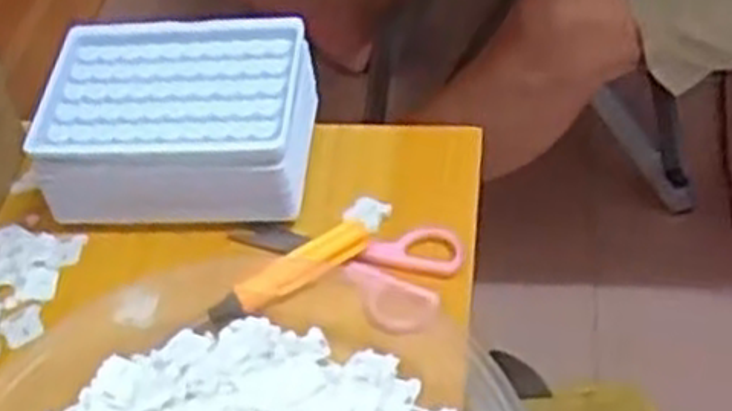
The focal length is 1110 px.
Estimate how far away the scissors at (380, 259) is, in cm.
53.4
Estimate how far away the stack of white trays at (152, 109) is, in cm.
58.3
